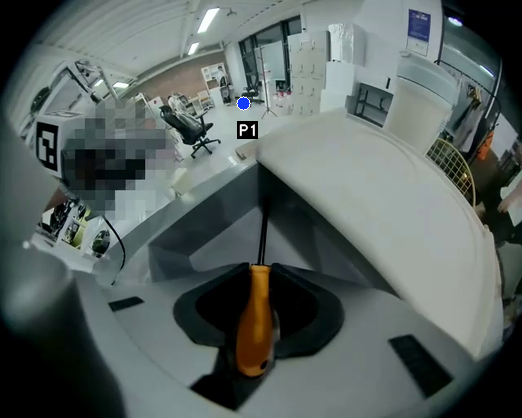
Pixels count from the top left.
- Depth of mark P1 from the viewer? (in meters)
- 3.79 m
